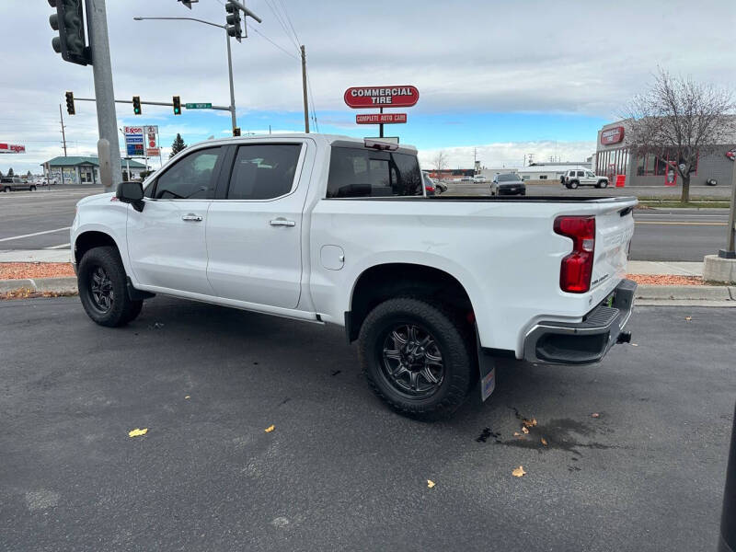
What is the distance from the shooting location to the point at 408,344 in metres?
3.68

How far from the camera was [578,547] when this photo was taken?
8.05ft

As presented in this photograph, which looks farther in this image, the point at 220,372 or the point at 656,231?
the point at 656,231

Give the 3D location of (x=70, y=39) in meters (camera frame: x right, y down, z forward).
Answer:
(-4.52, -3.60, 8.17)

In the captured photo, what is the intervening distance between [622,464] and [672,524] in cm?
57

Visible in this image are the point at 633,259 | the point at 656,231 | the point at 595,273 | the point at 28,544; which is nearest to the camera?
the point at 28,544

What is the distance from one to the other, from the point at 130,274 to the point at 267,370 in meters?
1.88

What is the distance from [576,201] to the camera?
10.1ft

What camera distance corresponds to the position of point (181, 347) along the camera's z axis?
5.26 metres

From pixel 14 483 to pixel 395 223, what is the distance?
2658mm

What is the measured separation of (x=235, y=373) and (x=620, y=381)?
3.19 meters

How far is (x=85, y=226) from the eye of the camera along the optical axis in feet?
18.7

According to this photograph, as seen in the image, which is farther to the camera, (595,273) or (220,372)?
(220,372)

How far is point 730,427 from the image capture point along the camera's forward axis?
3.56 metres

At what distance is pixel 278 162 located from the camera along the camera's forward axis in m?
4.36

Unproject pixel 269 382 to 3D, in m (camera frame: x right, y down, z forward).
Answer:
(-0.81, 0.87, 4.40)

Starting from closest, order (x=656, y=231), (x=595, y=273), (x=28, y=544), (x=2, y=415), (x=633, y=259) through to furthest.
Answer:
(x=28, y=544) → (x=595, y=273) → (x=2, y=415) → (x=633, y=259) → (x=656, y=231)

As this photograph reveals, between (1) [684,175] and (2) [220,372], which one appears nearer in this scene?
(2) [220,372]

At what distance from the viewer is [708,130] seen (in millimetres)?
29016

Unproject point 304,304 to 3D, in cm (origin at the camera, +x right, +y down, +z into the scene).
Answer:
(-49, 22, 414)

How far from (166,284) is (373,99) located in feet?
50.4

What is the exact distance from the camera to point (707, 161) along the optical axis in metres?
52.1

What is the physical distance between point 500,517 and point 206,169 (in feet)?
12.1
